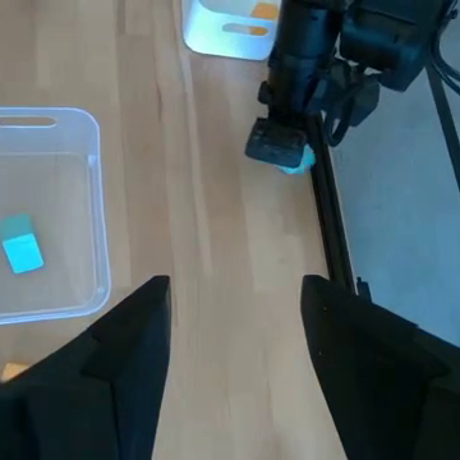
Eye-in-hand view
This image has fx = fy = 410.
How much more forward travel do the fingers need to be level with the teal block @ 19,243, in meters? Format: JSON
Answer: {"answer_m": 0.278}
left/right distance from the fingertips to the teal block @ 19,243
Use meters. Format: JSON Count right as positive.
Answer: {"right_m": -0.180}
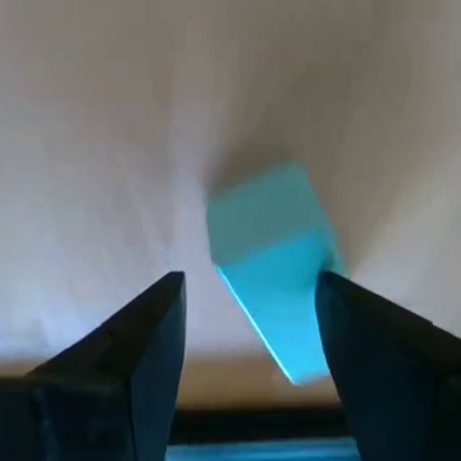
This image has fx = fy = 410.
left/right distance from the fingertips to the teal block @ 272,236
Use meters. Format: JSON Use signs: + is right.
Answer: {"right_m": 0.006}
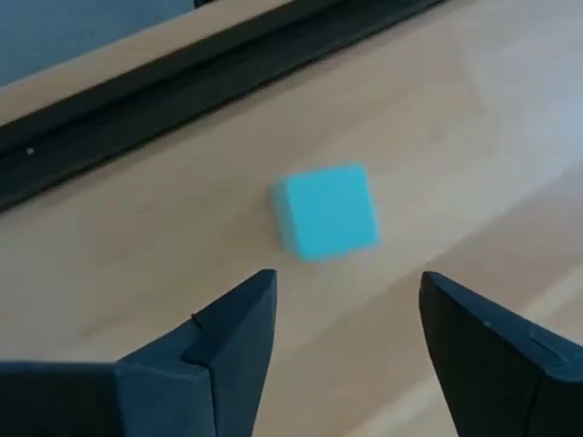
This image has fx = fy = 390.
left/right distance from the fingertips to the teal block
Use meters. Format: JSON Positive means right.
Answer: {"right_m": -0.006}
